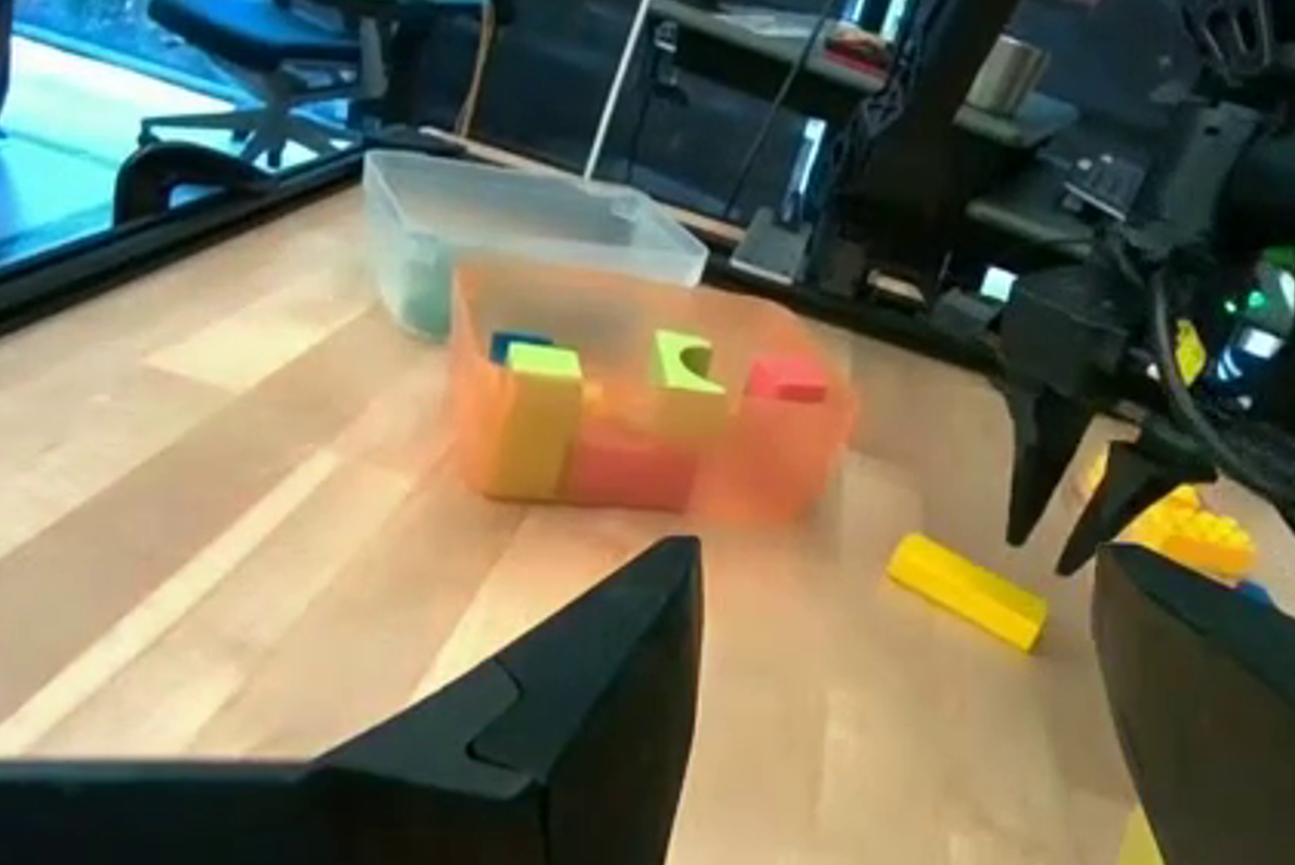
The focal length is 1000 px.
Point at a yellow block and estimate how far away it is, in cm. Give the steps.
Pixel: (1004, 607)
Opposite edges: (897, 554), (1042, 628)
Apparent span = √((1042 - 897)² + (628 - 554)²) = 163 px
True span ≈ 7.4 cm
Depth = focal length × true span / apparent span = 1000 × 7.4 / 163 = 45.4 cm
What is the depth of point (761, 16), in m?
1.258
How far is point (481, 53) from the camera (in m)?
2.484
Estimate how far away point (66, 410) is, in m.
0.402
